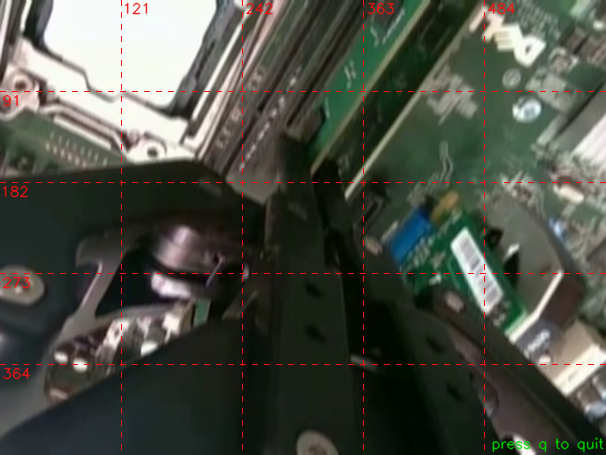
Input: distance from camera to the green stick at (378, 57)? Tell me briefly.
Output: 15.2 centimetres.
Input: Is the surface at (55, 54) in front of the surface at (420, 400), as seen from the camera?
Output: no
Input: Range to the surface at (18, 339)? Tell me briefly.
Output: I'd estimate 6.7 centimetres.
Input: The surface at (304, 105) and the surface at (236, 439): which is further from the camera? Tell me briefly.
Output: The surface at (304, 105), by depth.
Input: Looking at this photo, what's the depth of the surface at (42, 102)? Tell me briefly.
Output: It's about 17.8 centimetres away.
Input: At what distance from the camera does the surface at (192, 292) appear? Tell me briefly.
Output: Close to 11.2 centimetres.
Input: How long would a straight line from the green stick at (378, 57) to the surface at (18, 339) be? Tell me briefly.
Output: 11.7 centimetres or so.
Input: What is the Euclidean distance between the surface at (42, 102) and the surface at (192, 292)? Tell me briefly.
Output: approx 10.5 centimetres
